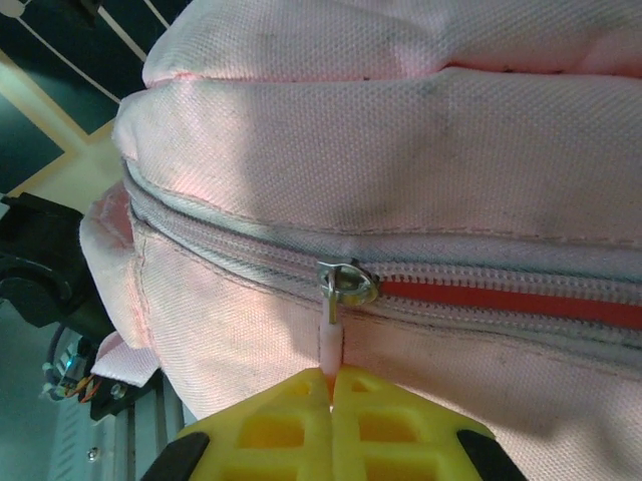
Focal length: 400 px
Estimate how far pixel (572, 447) lies from pixel (43, 70) in the physical scene. Answer in millimeters.
Answer:
671
distance the metal slider @ (347, 284) and pixel (107, 40)
Answer in millimeters.
Answer:
617
How much distance separates the camera from pixel (90, 359) (millimeters)?
Answer:
399
Check whether the distance from the camera to the metal slider @ (347, 284) is below 96 mm. Answer yes or no.
Answer:
yes
How far from the camera would you say pixel (43, 70) is (millimeters)?
Answer:
524
Is the gap between the camera and pixel (107, 40) smaller than 300 mm? Answer yes or no.
Answer:
no
